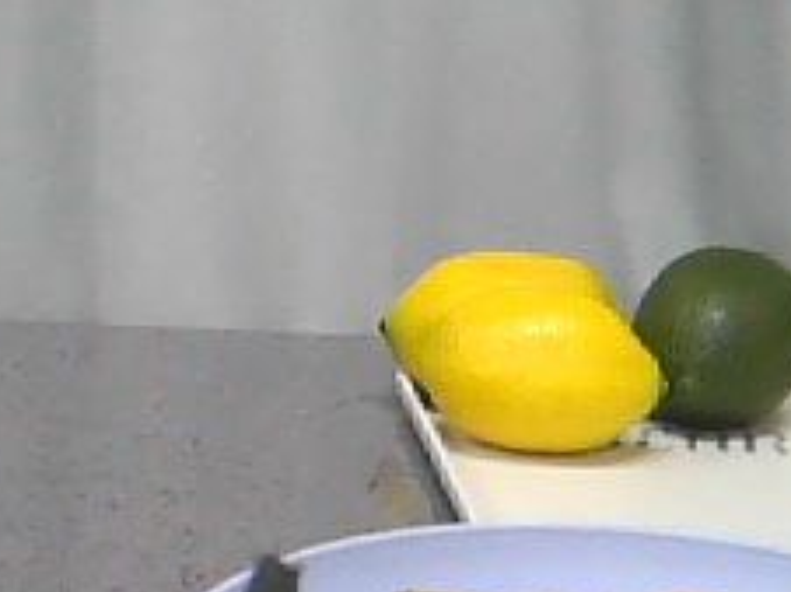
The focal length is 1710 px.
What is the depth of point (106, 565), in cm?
49.5
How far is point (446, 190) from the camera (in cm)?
78.4
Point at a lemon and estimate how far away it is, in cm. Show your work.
Position in the image: (540, 369)
Edge pixels: (425, 367), (656, 367)
Apparent size = 656 - 425 = 231 px
True size: about 8.0 cm
Depth = focal length * true size / apparent size = 1710 * 8.0 / 231 = 59.2 cm
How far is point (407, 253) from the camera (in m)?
0.79
